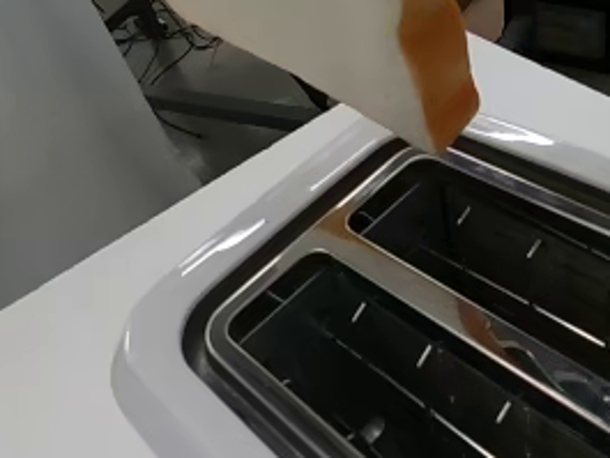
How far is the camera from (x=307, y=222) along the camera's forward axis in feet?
0.689

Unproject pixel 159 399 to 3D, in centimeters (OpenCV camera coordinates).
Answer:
(-3.7, 4.3, 17.8)

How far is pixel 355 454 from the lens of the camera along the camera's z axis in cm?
15.6

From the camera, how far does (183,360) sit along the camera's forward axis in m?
0.184

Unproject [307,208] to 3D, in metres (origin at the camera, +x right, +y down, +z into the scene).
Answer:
(0.001, -0.006, 0.212)

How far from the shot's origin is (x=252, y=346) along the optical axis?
0.191 m

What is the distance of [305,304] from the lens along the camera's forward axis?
0.200 metres

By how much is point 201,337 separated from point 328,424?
4.5 centimetres

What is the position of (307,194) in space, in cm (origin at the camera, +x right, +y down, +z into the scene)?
(0.1, -1.1, 21.5)

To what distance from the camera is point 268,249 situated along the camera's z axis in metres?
0.205

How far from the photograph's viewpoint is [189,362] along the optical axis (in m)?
0.184

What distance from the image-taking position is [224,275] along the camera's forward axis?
200mm

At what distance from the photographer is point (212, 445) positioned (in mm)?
166
